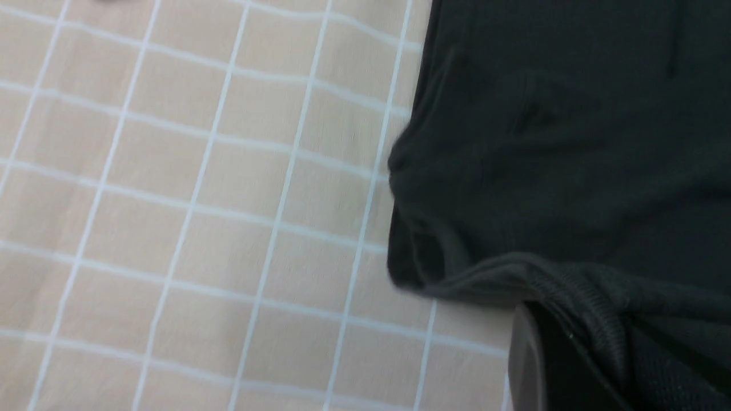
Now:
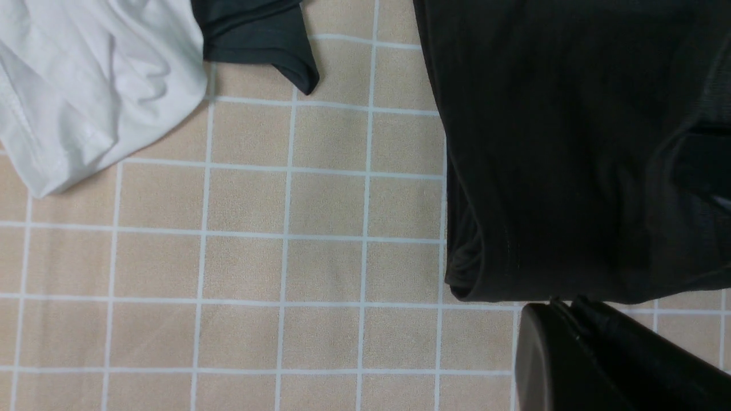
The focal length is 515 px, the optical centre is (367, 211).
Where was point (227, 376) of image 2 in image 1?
[227, 218]
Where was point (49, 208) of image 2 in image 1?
[84, 10]
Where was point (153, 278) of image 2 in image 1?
[172, 102]
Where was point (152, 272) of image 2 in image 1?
[173, 96]
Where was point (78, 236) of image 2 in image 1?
[106, 44]
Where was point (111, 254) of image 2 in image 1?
[135, 69]
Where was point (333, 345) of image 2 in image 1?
[344, 211]
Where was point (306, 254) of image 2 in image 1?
[333, 113]
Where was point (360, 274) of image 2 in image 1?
[384, 145]
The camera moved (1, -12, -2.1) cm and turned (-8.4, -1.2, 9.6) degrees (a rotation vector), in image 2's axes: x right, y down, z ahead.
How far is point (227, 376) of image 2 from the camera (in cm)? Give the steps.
Same point in image 1: (227, 218)
Lens distortion: small
Corrected for the turn = (227, 218) rotated by (8.4, 1.2, -9.6) degrees = (235, 165)
Disparity in y = 165 − 376 = -211 px
Pixels from centre = 165 − 211 = -46 px
Depth = (focal length × move down − pixels from centre × move ahead) ÷ disparity = (515 × (-12) − (-46) × (-2.1)) ÷ (-211) = (-6180 − 96.6) ÷ (-211) = -6276.6 ÷ (-211) = 29.7 cm
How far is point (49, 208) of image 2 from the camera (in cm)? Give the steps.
Same point in image 1: (84, 10)
Lens distortion: small
Corrected for the turn = (84, 10) rotated by (8.4, 1.2, -9.6) degrees = (43, -26)
Disparity in y = -26 − 208 = -234 px
Pixels from centre = -26 − 211 = -237 px
Depth = (focal length × move down − pixels from centre × move ahead) ÷ disparity = (515 × (-12) − (-237) × (-2.1)) ÷ (-234) = (-6180 − 497.7) ÷ (-234) = -6677.7 ÷ (-234) = 28.5 cm
